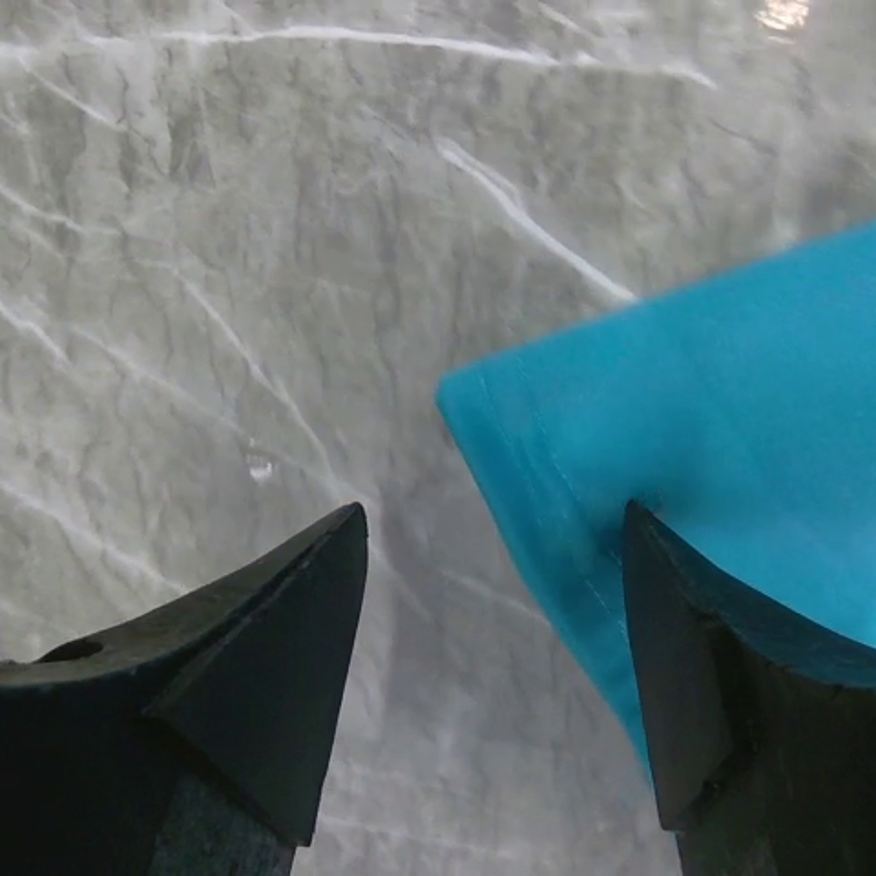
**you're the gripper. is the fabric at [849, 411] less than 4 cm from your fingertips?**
No.

